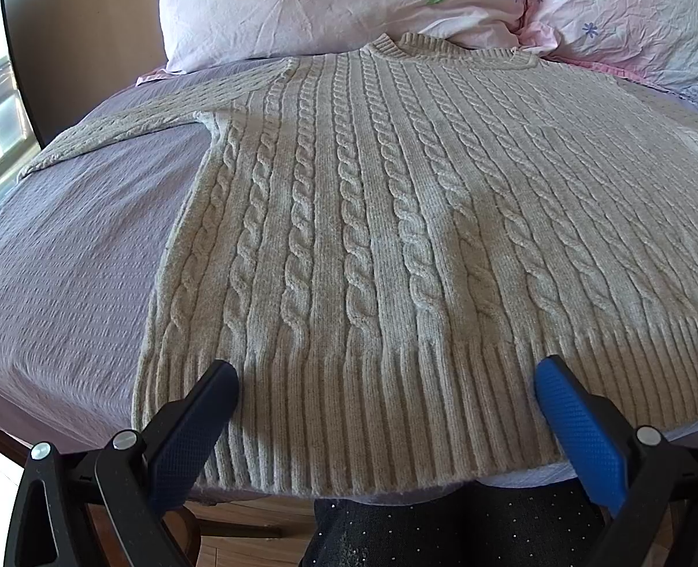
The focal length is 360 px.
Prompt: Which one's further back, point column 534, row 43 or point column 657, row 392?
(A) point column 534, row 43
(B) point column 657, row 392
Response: A

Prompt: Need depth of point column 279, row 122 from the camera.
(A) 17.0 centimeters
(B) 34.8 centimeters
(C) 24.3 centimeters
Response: C

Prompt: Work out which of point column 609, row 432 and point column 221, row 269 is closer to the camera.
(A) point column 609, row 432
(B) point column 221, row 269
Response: A

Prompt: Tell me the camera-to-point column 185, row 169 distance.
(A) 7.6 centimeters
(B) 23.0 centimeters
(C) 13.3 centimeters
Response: B

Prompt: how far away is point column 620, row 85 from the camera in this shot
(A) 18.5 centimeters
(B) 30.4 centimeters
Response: B

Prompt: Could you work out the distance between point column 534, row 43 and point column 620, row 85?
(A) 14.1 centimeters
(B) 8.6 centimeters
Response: A

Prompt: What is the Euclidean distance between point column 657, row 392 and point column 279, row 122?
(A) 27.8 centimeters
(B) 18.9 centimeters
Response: A

